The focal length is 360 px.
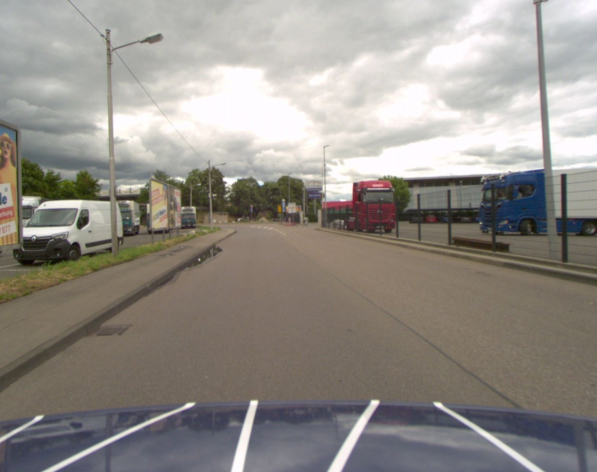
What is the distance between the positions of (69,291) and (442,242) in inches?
640

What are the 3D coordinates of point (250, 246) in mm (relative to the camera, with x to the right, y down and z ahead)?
(-2991, 569, 21003)

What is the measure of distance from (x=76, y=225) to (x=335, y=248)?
1163 centimetres

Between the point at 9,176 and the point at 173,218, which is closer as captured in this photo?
the point at 9,176

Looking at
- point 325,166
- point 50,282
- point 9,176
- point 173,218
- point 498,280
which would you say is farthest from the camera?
point 325,166

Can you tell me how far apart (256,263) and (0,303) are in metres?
8.01

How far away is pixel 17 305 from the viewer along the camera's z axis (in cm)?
636

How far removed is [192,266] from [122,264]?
2493 millimetres

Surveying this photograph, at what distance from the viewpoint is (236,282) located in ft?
31.3

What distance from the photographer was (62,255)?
1164 centimetres

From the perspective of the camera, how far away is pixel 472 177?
83.9 metres

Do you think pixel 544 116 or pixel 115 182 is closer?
pixel 544 116

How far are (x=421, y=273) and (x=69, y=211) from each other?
12453mm

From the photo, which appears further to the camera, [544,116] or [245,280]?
[544,116]

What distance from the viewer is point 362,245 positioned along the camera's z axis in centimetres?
1952

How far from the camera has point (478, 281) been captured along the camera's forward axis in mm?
9218

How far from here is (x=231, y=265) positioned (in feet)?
41.7

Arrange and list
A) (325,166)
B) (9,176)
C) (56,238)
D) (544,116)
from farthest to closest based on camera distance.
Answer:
(325,166), (56,238), (544,116), (9,176)

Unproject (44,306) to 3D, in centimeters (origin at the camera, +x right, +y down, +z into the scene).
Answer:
(-485, 135, 630)

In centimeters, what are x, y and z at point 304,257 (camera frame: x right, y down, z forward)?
(14, 86, 1487)

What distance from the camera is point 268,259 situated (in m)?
14.3

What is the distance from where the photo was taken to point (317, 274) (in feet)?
34.2

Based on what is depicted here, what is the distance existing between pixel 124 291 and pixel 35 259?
20.5 ft
